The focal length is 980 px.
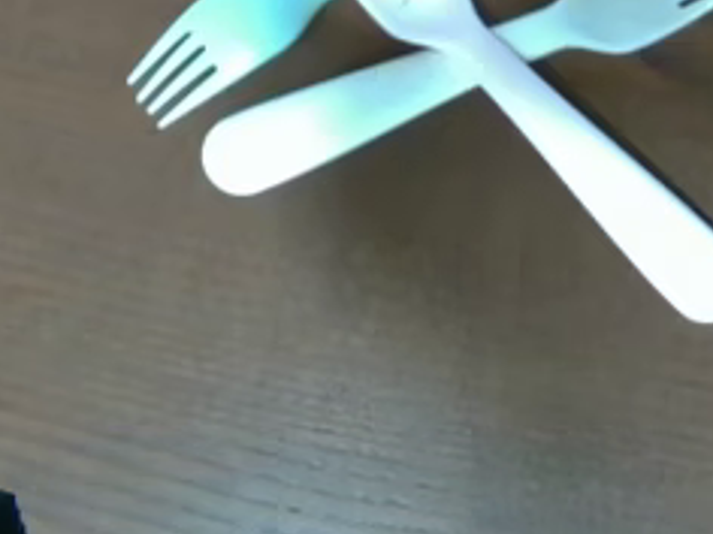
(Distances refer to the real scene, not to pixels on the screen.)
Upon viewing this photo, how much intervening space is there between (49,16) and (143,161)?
0.164 feet

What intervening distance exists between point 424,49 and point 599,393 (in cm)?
10.6

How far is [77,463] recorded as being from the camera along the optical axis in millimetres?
271

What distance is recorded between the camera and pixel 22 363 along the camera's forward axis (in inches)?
10.80

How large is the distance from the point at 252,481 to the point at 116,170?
0.092 metres

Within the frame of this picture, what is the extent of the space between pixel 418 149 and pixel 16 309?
0.116m

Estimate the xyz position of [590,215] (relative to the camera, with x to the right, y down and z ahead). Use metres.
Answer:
(0.065, -0.014, 0.264)

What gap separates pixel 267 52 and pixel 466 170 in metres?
0.063

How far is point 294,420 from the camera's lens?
26.7 cm

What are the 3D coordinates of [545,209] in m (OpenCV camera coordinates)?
(0.052, -0.016, 0.266)

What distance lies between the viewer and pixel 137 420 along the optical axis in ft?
0.887

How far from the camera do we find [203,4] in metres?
0.271

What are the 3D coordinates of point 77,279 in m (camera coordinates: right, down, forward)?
(-0.074, 0.003, 0.275)

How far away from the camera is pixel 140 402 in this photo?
10.66 inches

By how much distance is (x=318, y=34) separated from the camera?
27.5 cm

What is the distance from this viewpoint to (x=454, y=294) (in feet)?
0.873

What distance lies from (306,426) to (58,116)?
0.109m

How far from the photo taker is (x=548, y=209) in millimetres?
266
